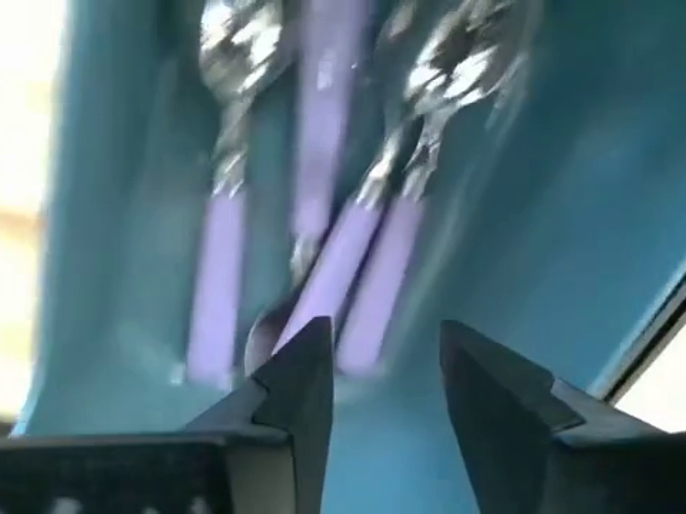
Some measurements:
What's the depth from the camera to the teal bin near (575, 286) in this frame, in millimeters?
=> Somewhere near 135 mm.
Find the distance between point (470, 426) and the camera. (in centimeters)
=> Estimated at 8.4 cm.
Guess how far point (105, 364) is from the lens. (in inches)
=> 6.4 in or so.
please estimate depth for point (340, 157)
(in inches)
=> The depth is 6.2 in.
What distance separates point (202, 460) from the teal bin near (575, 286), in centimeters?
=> I'd say 12.8 cm.
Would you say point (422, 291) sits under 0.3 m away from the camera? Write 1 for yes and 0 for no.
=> 1
